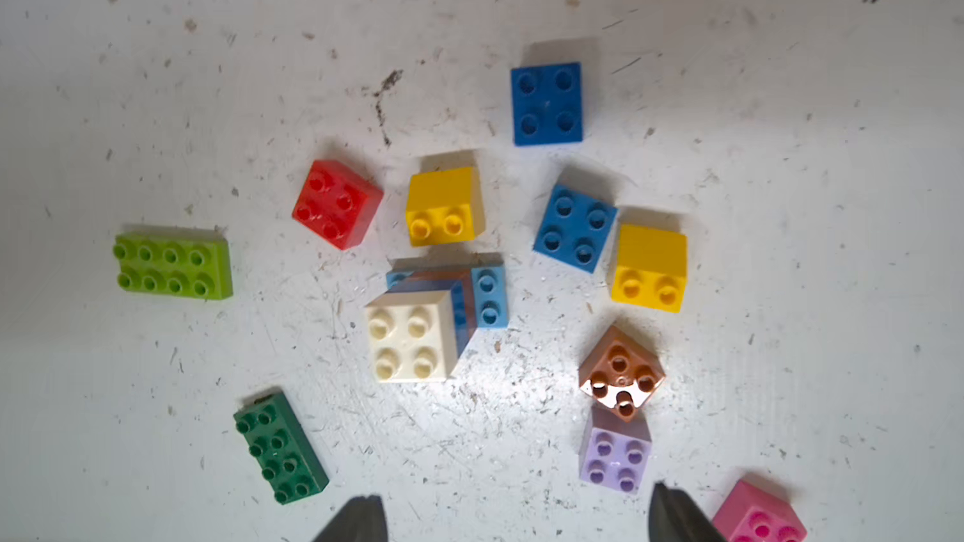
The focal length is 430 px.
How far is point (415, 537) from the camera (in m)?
0.27
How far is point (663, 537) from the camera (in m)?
0.08
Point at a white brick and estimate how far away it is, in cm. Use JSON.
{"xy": [409, 335], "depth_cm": 17.0}
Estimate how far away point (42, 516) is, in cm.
30.4
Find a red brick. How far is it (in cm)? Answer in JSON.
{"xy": [336, 205], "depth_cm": 21.2}
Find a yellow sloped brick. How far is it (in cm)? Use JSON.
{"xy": [443, 207], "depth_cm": 20.0}
